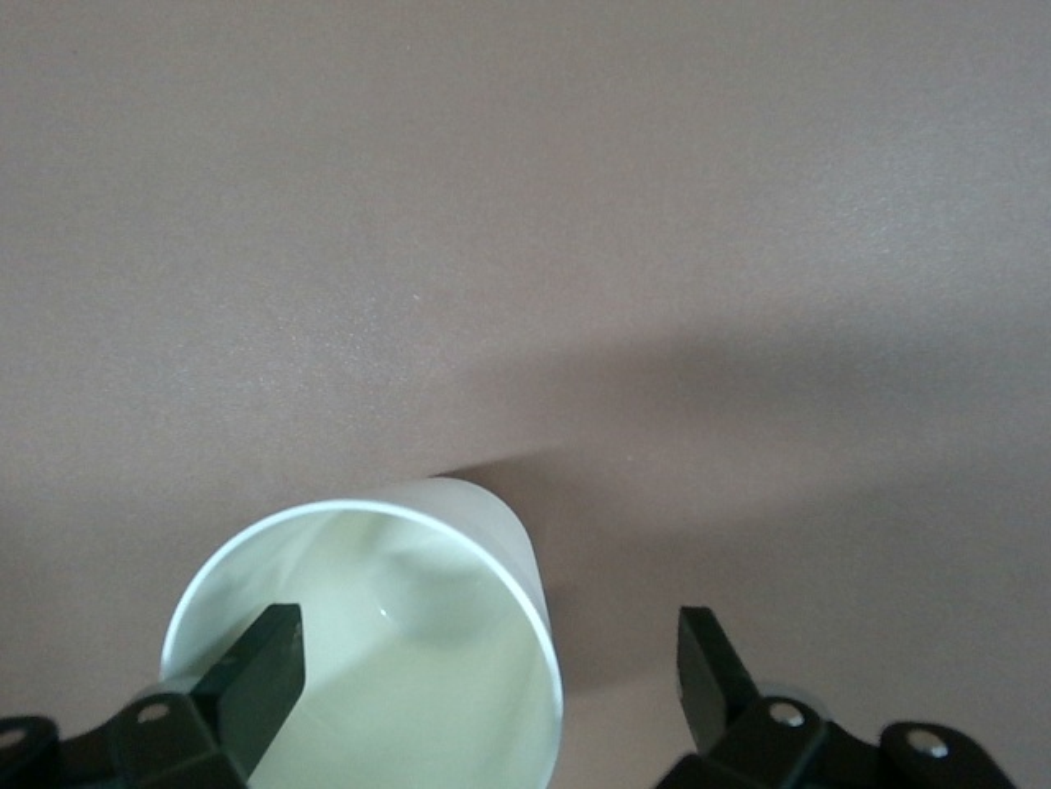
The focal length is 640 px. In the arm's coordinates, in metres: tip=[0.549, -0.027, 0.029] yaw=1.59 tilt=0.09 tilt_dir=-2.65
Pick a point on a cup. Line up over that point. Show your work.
Cup: pixel (370, 658)
Spot straight below the gripper: (502, 600)
Error right in the image ≈ -0.037 m
Error up in the image ≈ -0.010 m
Image right, in the arm's axes = (cos(yaw), sin(yaw)) = (cos(1.59), sin(1.59)) = (-0.019, 1.000)
Image up, in the arm's axes = (-sin(yaw), cos(yaw)) = (-1.000, -0.019)
Move = error right * image right + error up * image up = -0.037 * (-0.019, 1.000) + (-0.010) * (-1.000, -0.019) = (0.011, -0.037) m
New position = tip + move = (0.549, -0.027) + (0.011, -0.037) = (0.560, -0.064) m
Distance to move = sqrt(0.011^2 + (-0.037)^2) = 0.039 m
Lined up before the move (within 0.02 m)? 0.039 >= 0.02, so no
